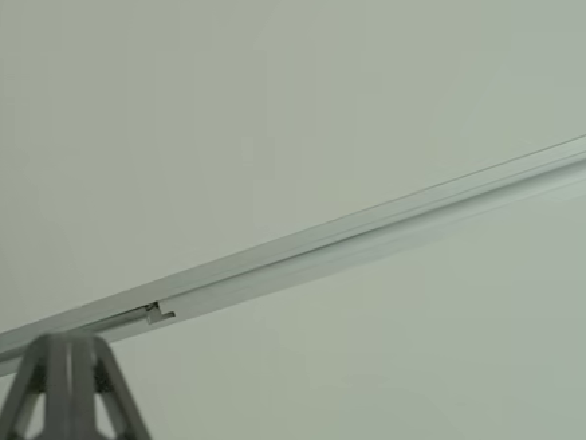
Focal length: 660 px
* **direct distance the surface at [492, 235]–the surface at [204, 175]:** 34.5 centimeters.
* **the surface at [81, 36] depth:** 64.4 centimeters.
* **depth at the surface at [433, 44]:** 74.4 centimeters.
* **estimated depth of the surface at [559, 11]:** 75.7 centimeters.
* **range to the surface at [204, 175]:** 74.5 centimeters.
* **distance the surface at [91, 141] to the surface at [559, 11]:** 47.0 centimeters.
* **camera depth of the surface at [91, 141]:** 69.2 centimeters.
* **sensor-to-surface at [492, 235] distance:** 86.4 centimeters.
